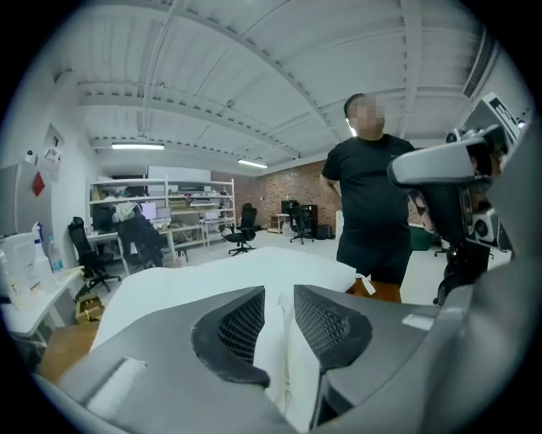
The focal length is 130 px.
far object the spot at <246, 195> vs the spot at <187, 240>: The spot at <246, 195>.
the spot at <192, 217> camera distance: 11 feet.
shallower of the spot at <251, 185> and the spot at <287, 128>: The spot at <287, 128>.
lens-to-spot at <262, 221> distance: 18 feet.
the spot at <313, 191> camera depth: 13 feet.
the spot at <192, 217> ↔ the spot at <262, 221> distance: 9 feet.
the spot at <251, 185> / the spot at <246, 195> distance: 2 feet.
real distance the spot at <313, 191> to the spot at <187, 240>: 13 feet.
